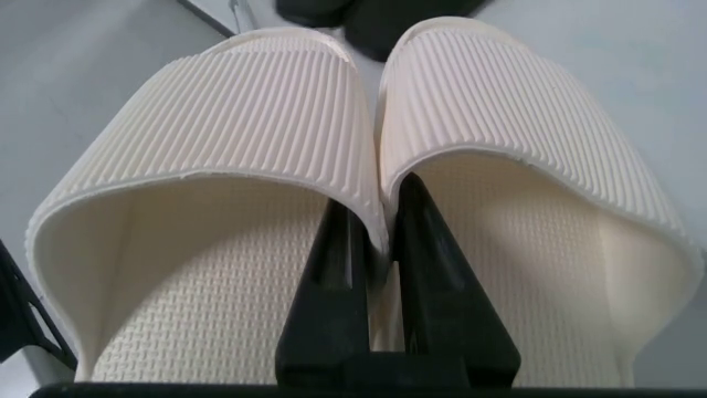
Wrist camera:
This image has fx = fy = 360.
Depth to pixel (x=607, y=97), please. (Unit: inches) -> 10.2 in
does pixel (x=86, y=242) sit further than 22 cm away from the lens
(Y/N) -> N
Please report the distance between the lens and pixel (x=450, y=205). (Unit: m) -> 0.130 m
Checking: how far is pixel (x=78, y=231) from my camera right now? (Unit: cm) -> 10.4 cm
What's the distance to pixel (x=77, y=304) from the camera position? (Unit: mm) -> 108 mm
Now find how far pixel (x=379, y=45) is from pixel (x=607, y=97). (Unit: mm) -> 174 mm
